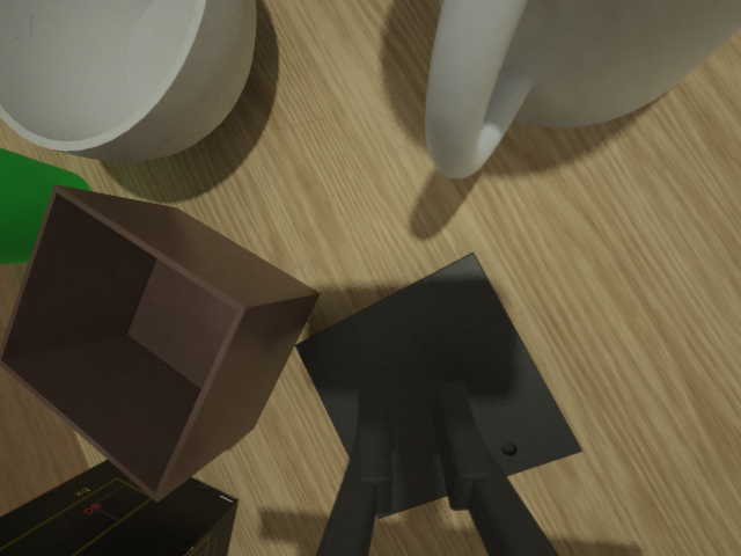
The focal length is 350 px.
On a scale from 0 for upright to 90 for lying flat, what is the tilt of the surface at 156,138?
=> 5 deg
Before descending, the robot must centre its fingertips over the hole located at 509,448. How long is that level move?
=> 37 mm
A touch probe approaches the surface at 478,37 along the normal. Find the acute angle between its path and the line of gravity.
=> 49 deg
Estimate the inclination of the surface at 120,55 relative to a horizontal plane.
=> 41 deg
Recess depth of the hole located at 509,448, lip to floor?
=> 3 mm
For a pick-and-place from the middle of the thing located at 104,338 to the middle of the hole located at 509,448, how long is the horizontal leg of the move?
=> 132 mm
